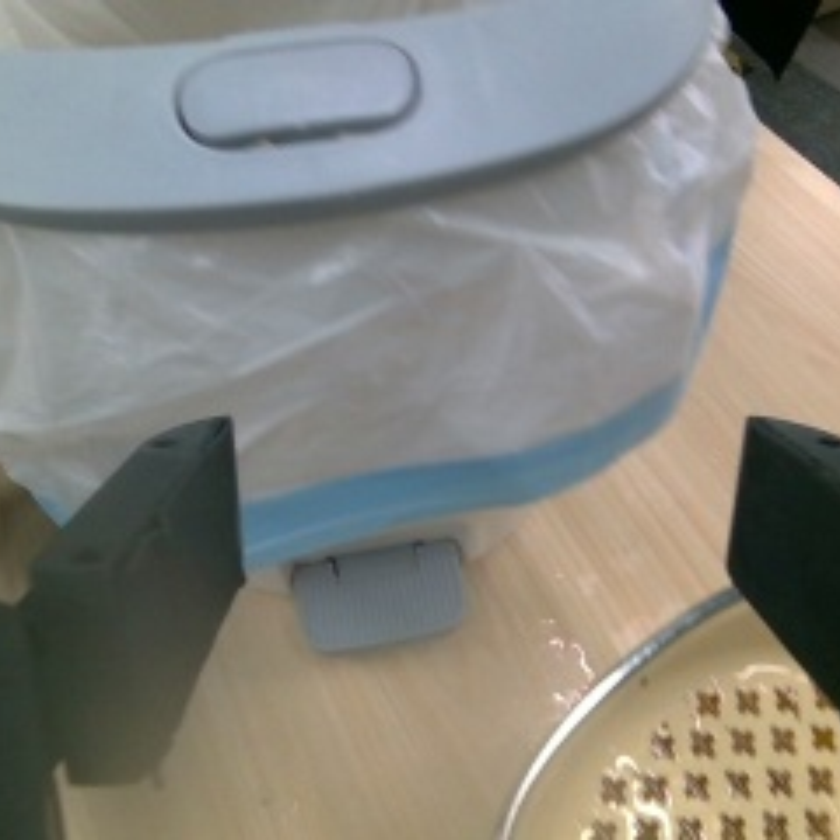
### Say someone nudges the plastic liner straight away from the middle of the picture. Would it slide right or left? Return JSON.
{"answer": "left"}

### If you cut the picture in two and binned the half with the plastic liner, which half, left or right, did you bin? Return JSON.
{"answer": "left"}

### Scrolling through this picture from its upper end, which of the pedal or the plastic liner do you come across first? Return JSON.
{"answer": "the plastic liner"}

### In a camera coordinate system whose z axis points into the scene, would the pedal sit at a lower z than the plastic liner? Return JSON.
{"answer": "no"}

